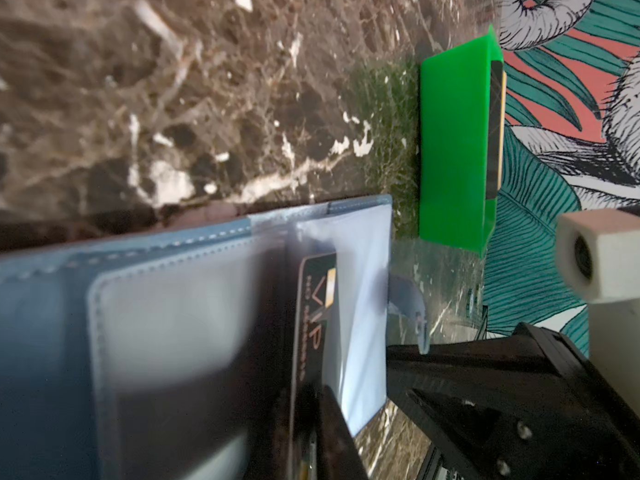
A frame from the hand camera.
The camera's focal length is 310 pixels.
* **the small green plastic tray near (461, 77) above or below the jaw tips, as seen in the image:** Above.
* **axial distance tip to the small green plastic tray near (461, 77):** 0.137 m.
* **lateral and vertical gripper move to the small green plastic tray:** Right: 0.098 m; up: 0.079 m.
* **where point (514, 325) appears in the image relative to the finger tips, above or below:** Above.
